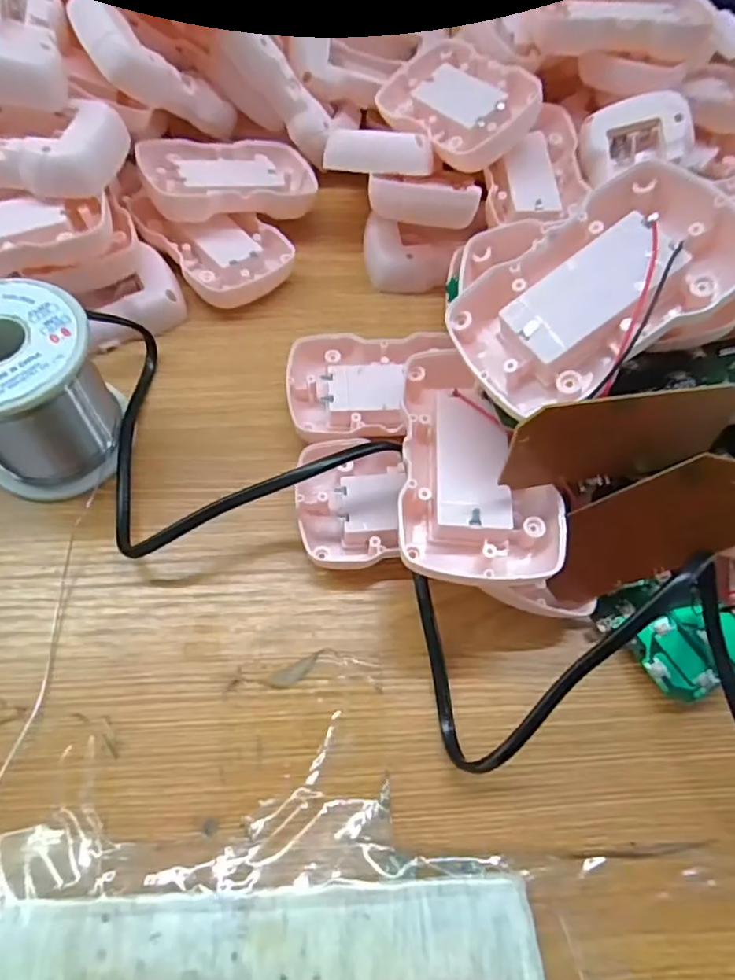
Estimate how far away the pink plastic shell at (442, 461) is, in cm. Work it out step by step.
Edge pixels: (453, 349), (453, 583)
Physical span ≈ 8.4 cm
Span in pixels = 583 - 349 = 234 px
Focal length ≈ 600 px
Depth = focal length * physical span / span in pixels = 600 * 8.4 / 234 = 21.5 cm
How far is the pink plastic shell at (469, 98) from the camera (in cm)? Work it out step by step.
Edge pixels: (404, 63), (522, 138)
Physical span ≈ 7.4 cm
Span in pixels = sqrt((522 - 404)^2 + (138 - 63)^2) = 140 px
Depth = focal length * physical span / span in pixels = 600 * 7.4 / 140 = 31.7 cm
